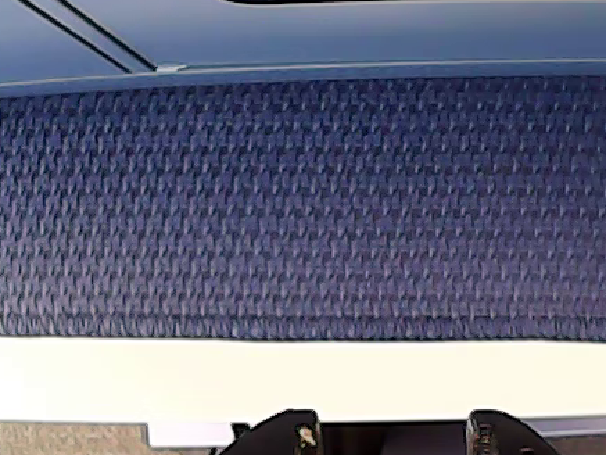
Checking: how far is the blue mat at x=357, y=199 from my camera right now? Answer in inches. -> about 10.6 in
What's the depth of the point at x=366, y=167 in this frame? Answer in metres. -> about 0.268 m
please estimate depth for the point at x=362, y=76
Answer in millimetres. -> about 270 mm
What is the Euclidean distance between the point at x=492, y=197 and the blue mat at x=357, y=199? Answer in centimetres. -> about 4.0 cm
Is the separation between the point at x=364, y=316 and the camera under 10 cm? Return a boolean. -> false
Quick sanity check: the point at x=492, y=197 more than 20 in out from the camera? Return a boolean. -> false
